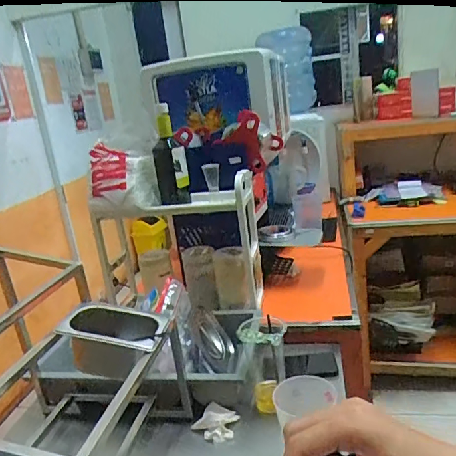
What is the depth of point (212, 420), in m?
0.858
